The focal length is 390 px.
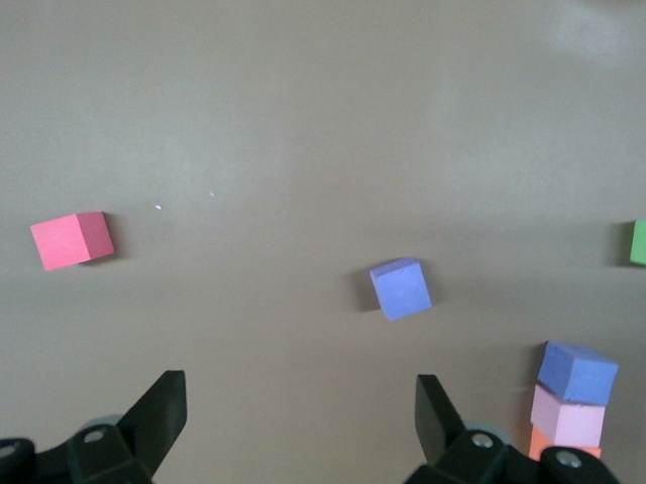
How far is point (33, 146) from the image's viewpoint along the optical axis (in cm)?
52.3

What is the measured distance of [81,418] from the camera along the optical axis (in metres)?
0.575

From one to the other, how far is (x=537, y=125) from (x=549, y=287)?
0.755 ft

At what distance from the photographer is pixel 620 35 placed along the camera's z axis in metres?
0.519

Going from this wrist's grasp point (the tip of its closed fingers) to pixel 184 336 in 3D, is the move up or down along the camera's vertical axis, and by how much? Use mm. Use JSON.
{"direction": "down", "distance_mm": 67}

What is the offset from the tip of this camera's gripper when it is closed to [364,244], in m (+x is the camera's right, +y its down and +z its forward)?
(0.064, -0.065, 0.384)

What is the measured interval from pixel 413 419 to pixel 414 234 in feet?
0.917

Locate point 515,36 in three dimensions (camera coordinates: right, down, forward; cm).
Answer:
(25.2, -27.9, 51.6)

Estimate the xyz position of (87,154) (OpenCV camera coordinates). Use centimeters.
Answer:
(-32.3, -12.4, 52.5)

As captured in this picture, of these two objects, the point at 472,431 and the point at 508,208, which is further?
the point at 508,208

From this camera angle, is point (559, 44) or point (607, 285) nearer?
point (559, 44)

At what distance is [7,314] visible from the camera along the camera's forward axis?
0.552 m

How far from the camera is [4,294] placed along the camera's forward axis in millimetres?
549

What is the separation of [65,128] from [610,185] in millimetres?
752

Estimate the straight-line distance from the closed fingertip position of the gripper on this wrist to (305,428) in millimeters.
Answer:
468

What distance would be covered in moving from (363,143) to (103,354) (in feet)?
1.568

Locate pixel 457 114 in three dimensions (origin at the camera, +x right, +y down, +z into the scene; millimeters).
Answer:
(178, -179, 527)

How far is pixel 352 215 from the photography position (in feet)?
1.779

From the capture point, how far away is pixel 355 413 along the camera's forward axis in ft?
1.904

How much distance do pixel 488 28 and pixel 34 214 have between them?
66.3 cm

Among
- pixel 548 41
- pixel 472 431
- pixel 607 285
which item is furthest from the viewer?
pixel 607 285

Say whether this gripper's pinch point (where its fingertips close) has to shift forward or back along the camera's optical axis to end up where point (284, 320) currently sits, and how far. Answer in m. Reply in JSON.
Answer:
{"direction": "forward", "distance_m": 0.396}

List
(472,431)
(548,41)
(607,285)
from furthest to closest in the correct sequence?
(607,285), (548,41), (472,431)

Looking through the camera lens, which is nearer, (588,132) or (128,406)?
(588,132)

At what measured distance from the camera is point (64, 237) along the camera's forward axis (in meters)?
0.479

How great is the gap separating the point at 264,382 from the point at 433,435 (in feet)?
1.589

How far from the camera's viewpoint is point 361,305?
1.835 feet
